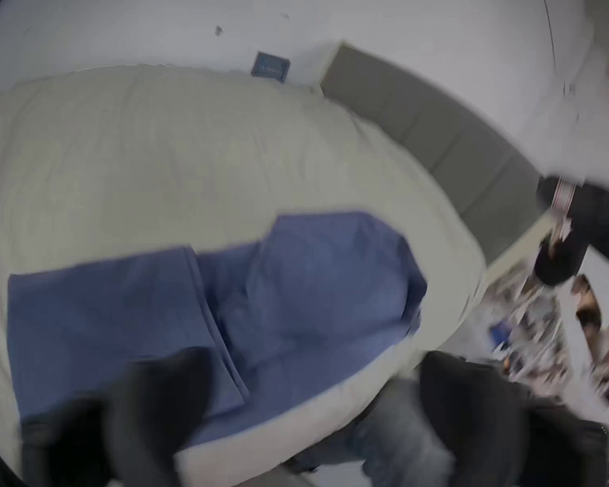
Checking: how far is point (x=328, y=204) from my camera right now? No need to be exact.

Around 0.37 m.

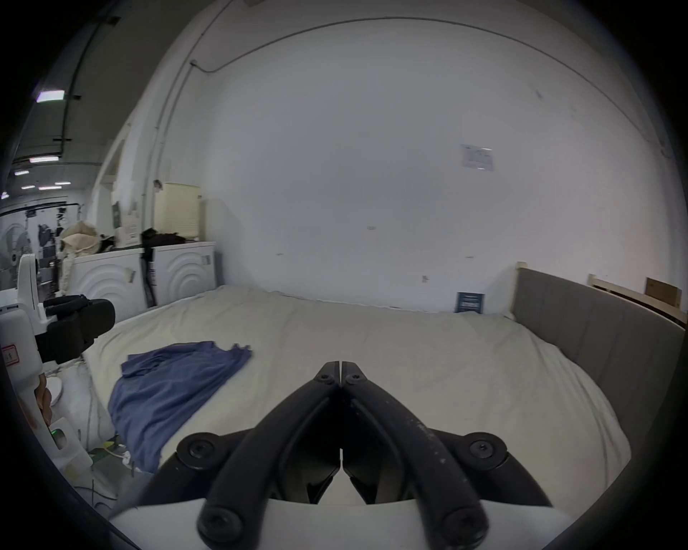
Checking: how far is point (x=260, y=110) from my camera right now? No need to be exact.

Around 1.27 m.

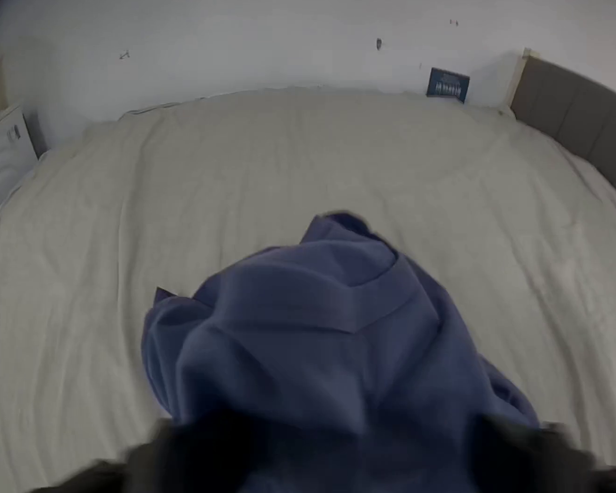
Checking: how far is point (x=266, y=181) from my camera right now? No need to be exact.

Around 0.34 m.

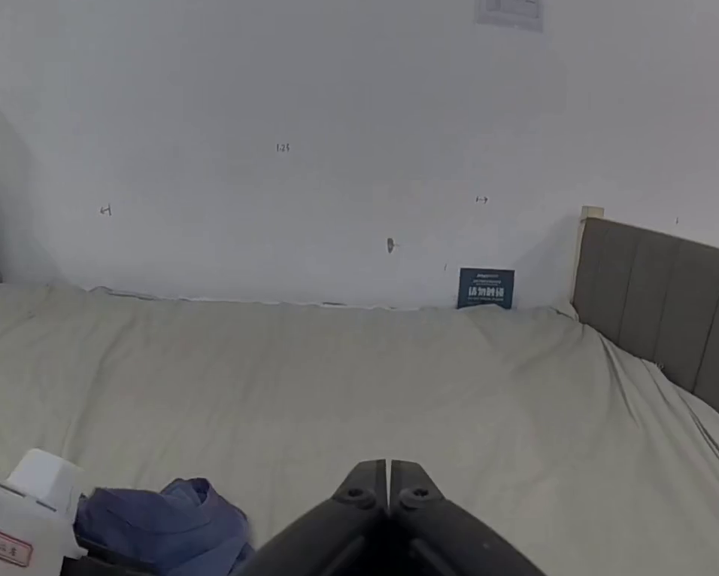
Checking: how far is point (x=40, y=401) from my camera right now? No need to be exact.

Around 0.60 m.

